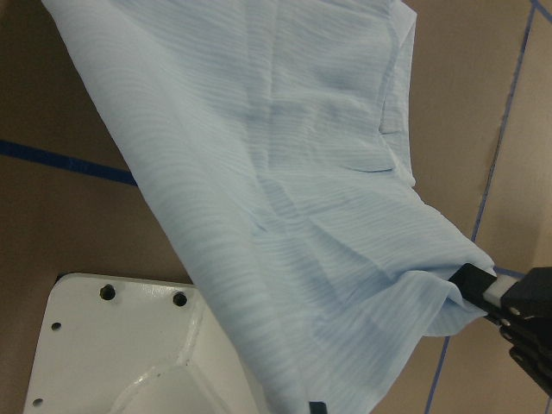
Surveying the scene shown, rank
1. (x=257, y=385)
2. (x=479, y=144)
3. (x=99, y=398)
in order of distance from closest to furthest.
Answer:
(x=257, y=385) < (x=99, y=398) < (x=479, y=144)

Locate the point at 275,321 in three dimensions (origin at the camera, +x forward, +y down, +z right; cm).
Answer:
(18.5, 5.2, 0.0)

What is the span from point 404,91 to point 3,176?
0.404 meters

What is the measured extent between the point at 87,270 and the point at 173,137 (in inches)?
6.57

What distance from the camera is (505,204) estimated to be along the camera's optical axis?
62.8cm

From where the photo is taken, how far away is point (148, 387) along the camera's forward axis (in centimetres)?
35.5

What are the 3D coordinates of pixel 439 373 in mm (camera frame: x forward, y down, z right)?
(594, 244, 241)

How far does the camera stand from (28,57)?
283 millimetres

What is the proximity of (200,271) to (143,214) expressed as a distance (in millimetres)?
168

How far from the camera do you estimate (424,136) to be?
50.8 cm

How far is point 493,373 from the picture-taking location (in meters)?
0.677

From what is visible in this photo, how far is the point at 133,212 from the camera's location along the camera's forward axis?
336 millimetres

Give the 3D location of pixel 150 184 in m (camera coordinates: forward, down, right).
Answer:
(0.206, -0.013, -0.065)

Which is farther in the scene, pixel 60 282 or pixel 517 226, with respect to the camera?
pixel 517 226

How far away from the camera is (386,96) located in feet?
1.477

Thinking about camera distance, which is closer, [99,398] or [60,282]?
[60,282]

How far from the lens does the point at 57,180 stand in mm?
304

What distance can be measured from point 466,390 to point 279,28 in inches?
23.97

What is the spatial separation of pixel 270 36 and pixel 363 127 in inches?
5.40

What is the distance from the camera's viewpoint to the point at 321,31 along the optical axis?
0.391 m

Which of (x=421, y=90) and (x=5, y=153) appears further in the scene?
(x=421, y=90)

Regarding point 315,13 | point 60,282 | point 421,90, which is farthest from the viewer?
point 421,90

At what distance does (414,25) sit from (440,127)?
0.430ft
